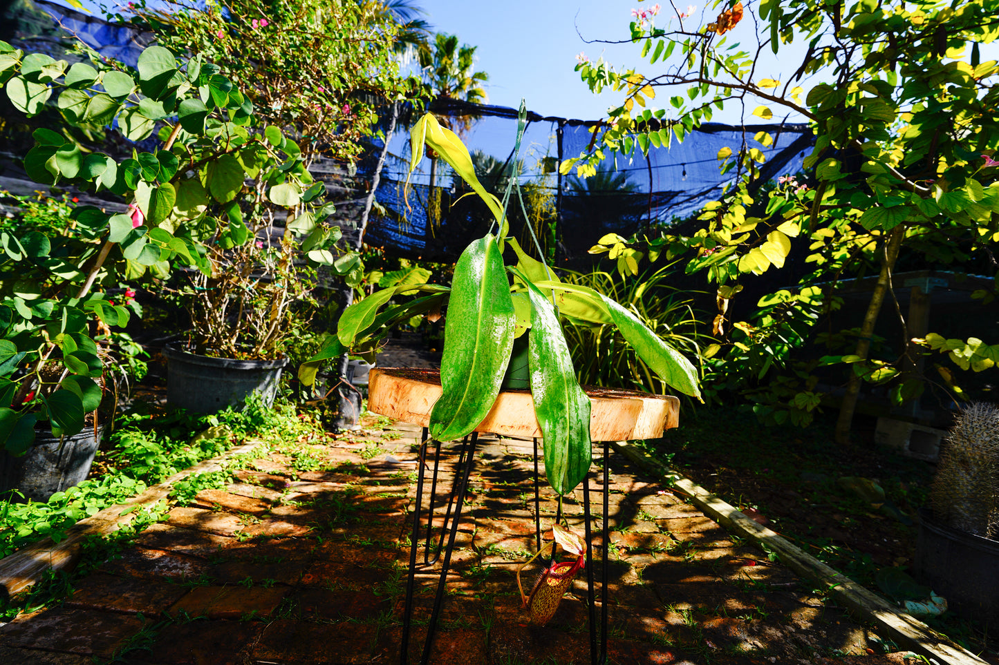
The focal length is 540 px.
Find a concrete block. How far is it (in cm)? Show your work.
Pixel: (909, 438)
Edge pixels: (876, 429), (939, 447)
Size in pixels = √((939 − 876)² + (447 − 429)²) = 66 px
Physical size ≈ 26.2 cm
Distance = focal length × physical size ÷ size in pixels = 540 × 26.2 ÷ 66 = 214.4 cm
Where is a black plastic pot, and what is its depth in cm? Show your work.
Pixel: (218, 380)
Edge pixels: (167, 380), (278, 380)
Size in pixels = 278 − 167 = 111 px
Physical size ≈ 38.7 cm
Distance = focal length × physical size ÷ size in pixels = 540 × 38.7 ÷ 111 = 188.3 cm
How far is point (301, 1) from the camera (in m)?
2.094
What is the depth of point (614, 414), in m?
0.721
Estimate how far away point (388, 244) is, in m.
2.697
